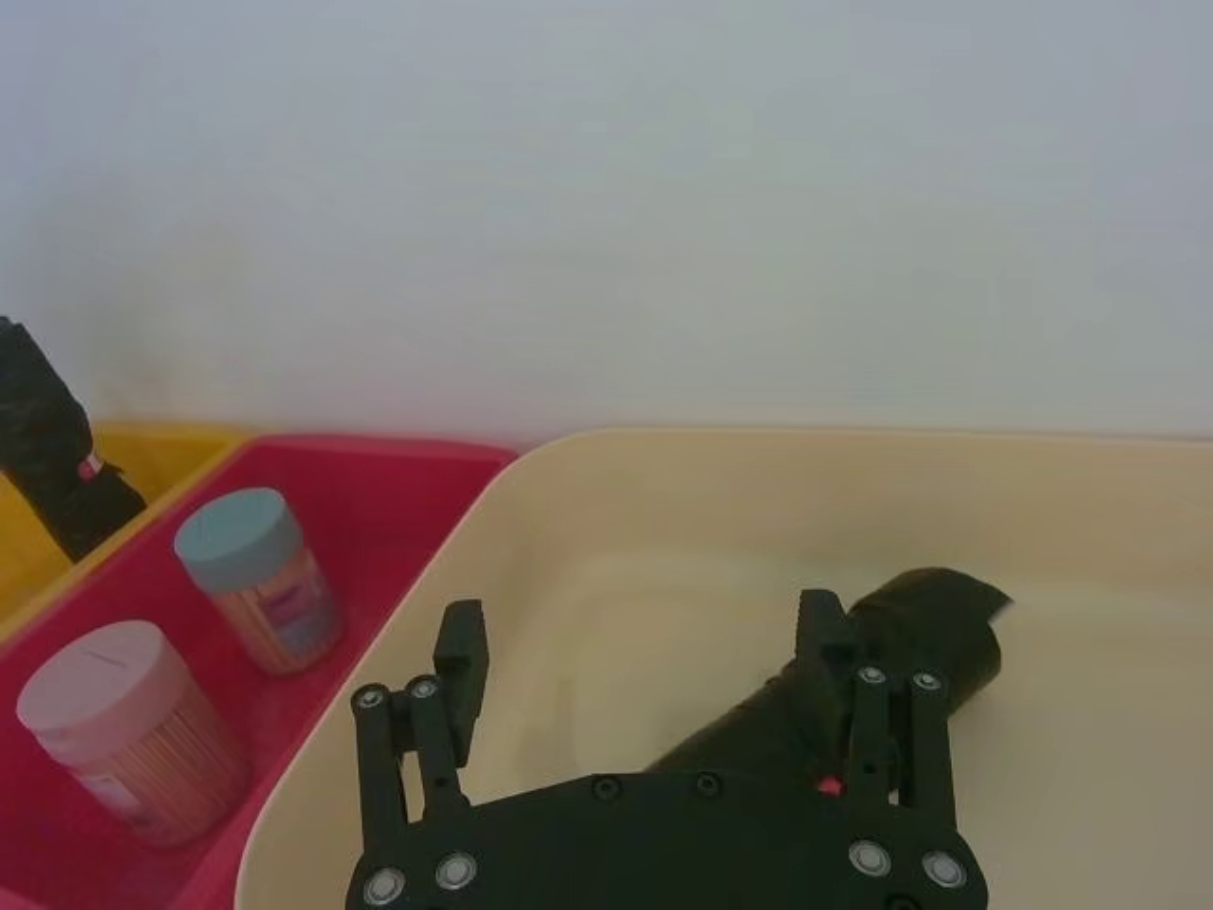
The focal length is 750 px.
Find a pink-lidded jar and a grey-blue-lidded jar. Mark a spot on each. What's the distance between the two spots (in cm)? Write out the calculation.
Pink-lidded jar: pixel (116, 709), depth ≈ 25.5 cm
Grey-blue-lidded jar: pixel (241, 548), depth ≈ 31.7 cm
Offset in the image plane ≈ 5.0 cm
Depth offset = 31.7 - 25.5 = 6.2 cm
Straight-line distance = √(offset in the image plane² + depth offset²) = √(5.0² + 6.2²) = 8.0 cm
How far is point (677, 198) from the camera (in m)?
0.28
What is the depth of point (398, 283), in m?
0.36
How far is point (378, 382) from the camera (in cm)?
40.8
